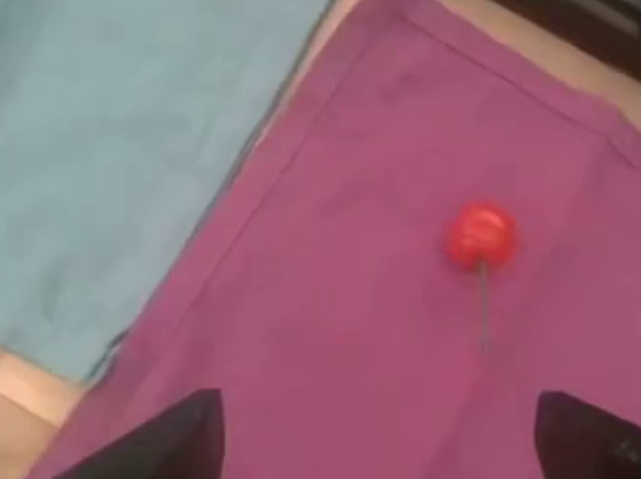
(1) For my lab report, what is the width of the small red cherry at (x=482, y=231) (centimeters)? Digits only.
Solution: 2.5
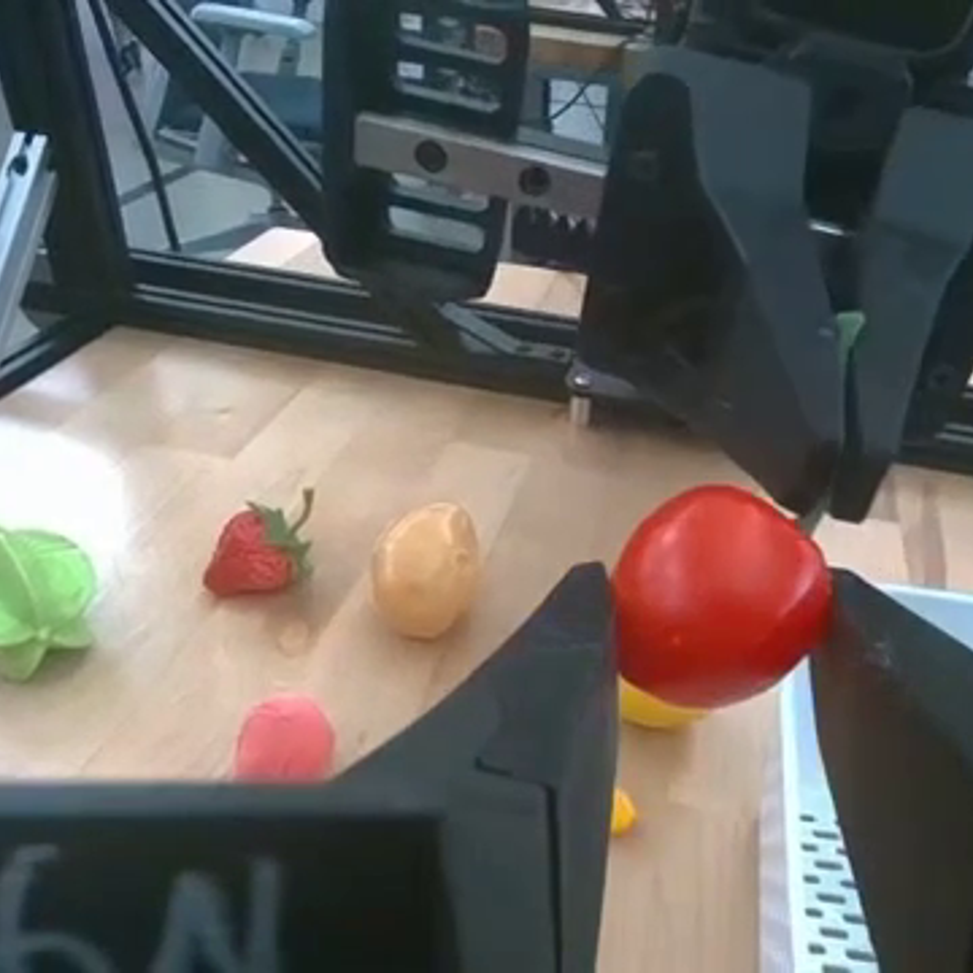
(2) For my lab report, what is the width of the red fruit at (x=720, y=593) (centimeters)? Digits only.
Solution: 2.4
